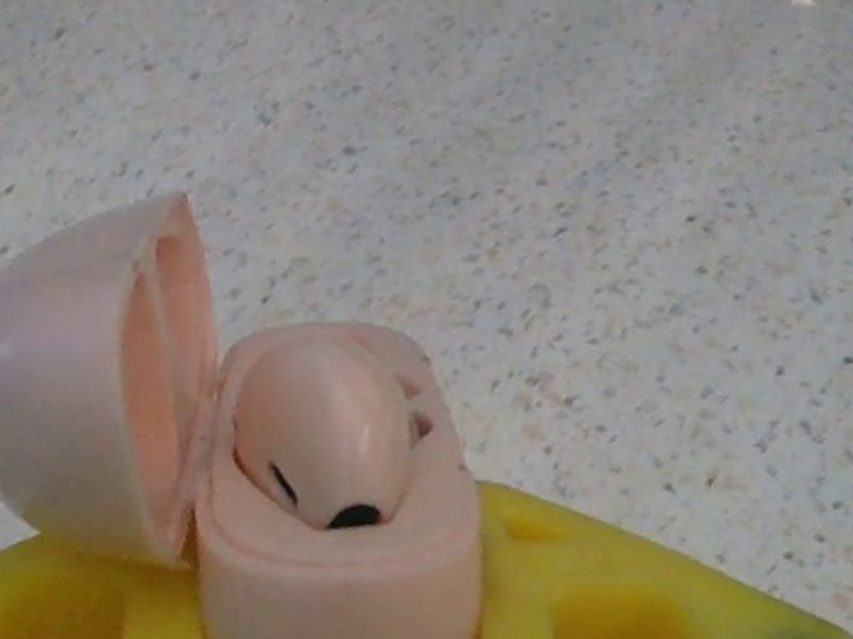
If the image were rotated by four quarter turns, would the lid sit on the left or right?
left

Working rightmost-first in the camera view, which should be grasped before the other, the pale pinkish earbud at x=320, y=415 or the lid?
the pale pinkish earbud

